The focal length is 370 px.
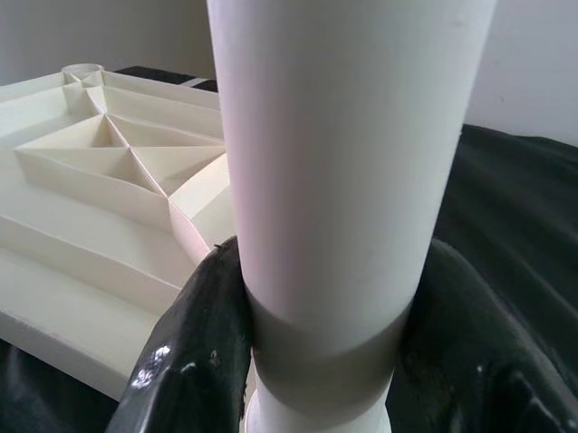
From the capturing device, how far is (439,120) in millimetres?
51

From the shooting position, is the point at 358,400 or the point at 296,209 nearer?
the point at 296,209

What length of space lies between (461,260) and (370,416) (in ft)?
0.143

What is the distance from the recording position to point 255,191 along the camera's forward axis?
57 millimetres

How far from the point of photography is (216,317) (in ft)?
0.204

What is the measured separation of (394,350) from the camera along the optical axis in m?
0.073

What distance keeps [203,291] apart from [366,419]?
5.1 cm

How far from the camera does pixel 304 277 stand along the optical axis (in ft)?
0.191

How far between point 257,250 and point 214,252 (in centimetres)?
2.1

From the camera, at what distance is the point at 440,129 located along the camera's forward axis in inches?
2.04

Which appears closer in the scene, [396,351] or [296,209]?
[296,209]

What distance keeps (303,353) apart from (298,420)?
25mm

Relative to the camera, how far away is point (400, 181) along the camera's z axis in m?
0.052

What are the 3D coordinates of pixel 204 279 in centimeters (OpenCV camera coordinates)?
(-1.6, 1.2, 6.9)

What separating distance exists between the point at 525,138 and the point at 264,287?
56.8cm

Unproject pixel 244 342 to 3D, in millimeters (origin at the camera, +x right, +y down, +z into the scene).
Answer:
(-8, 23, 67)

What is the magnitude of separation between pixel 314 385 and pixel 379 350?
0.050 feet

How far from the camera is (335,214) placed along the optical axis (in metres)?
0.053

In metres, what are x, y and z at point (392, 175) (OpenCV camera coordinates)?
(0.015, -0.006, 0.052)

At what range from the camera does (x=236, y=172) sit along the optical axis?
60 millimetres
